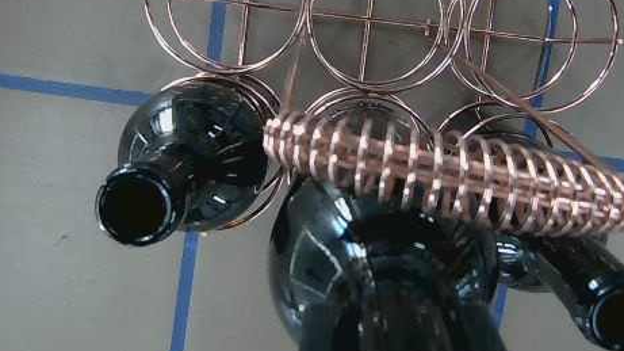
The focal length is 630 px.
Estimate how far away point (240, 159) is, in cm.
28.6
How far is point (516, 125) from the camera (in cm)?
44.9
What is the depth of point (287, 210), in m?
0.196
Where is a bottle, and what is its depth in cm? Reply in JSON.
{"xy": [192, 171], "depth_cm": 22.9}
